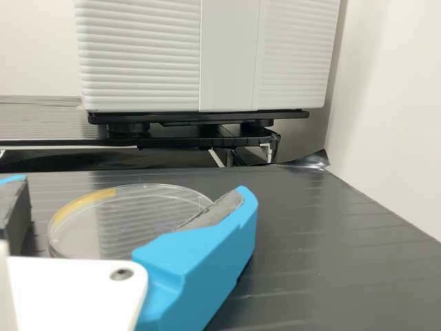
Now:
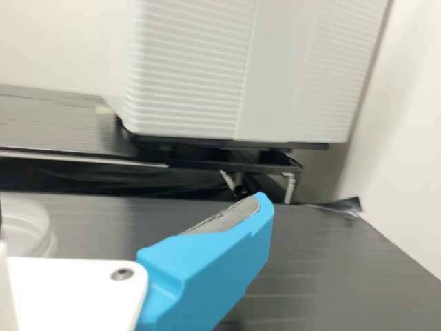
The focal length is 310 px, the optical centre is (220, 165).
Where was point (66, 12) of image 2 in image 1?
out of view
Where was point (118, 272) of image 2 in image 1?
on the gripper
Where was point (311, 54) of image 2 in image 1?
out of view
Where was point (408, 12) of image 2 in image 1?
out of view
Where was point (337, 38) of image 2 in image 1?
out of view
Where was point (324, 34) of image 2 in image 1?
out of view
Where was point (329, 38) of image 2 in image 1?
out of view
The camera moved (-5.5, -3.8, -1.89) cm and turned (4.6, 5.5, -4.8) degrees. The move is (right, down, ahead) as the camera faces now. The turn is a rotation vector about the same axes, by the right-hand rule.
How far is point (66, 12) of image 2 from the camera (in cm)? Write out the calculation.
Same point in image 1: out of view, so can't triangulate
Depth ≈ 89.3 cm
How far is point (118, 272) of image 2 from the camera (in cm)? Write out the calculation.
Same point in image 1: it moves with the camera, so can't triangulate
Depth ≈ 6.8 cm
